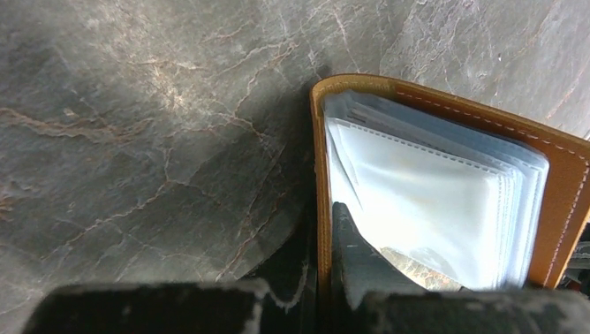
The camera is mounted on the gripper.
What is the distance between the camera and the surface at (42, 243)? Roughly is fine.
9 cm
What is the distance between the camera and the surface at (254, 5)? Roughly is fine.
10 cm
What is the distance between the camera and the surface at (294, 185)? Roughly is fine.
14 cm
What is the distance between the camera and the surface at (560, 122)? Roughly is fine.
34 cm
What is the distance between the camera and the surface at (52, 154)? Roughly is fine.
9 cm
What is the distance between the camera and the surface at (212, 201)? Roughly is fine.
12 cm
